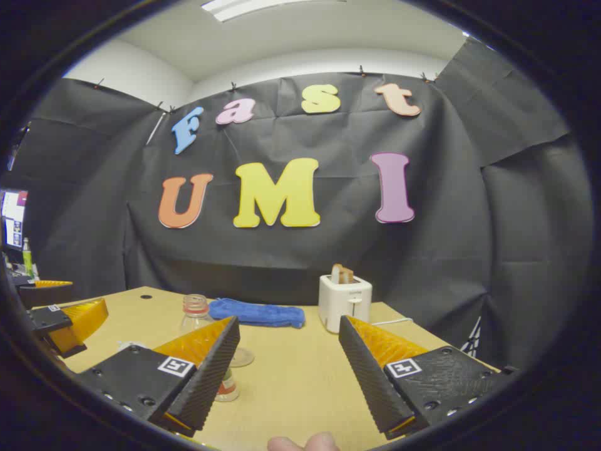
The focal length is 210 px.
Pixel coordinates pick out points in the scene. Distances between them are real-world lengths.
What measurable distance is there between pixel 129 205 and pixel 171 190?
19.26 inches

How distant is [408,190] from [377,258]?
1.047 feet

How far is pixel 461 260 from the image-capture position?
22.78 inches

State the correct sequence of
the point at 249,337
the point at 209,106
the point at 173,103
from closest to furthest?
the point at 249,337, the point at 209,106, the point at 173,103

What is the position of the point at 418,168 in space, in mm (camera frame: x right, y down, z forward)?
(479, -265, 682)

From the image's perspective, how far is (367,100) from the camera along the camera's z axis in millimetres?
839

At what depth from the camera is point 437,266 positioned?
2.015 feet

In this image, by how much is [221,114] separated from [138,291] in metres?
1.269

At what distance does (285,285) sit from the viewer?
2.479ft

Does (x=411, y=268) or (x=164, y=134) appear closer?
(x=411, y=268)

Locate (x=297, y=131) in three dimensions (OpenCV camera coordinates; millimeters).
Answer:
(-10, -519, 884)

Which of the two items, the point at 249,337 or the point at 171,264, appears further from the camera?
the point at 171,264

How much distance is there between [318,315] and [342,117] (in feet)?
3.290

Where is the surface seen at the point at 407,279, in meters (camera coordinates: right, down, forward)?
(0.408, 0.228, 0.655)

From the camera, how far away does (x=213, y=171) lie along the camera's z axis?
93.7cm

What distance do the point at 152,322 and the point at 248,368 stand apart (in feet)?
1.218

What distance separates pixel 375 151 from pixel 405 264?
52.5 centimetres

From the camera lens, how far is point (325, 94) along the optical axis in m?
0.919

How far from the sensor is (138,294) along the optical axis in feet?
2.165

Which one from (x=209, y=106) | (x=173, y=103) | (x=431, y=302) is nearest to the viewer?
(x=431, y=302)

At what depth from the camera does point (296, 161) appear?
83.2cm

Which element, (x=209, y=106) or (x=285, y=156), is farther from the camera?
(x=209, y=106)

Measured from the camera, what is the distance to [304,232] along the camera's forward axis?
0.765 m
